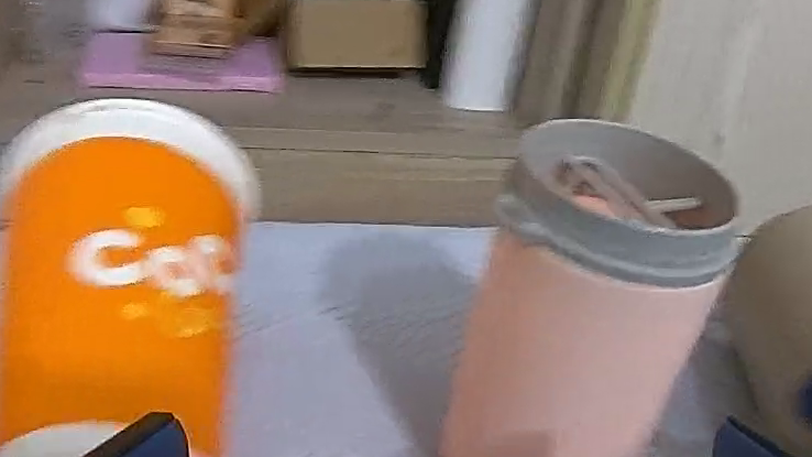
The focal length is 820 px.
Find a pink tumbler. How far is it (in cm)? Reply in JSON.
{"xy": [605, 268], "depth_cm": 17.9}
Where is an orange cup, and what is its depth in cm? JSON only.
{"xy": [129, 203], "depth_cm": 21.9}
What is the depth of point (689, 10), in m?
0.57
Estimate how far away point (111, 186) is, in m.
0.22
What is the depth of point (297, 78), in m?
0.70
